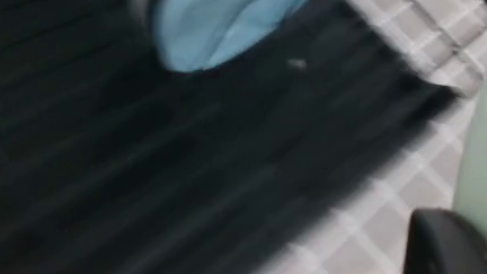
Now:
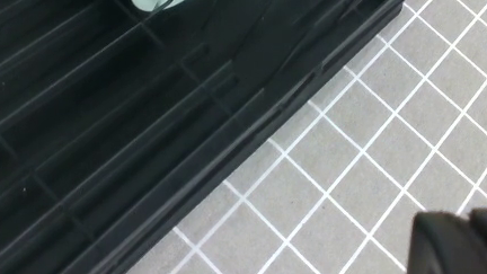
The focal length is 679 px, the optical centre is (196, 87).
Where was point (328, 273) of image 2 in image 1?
out of view
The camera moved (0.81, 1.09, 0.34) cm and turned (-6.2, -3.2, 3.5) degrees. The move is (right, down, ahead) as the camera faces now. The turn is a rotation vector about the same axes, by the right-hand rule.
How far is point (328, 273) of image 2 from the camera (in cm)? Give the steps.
Same point in image 1: out of view, so can't triangulate
Depth by eye ~ 44.9 cm
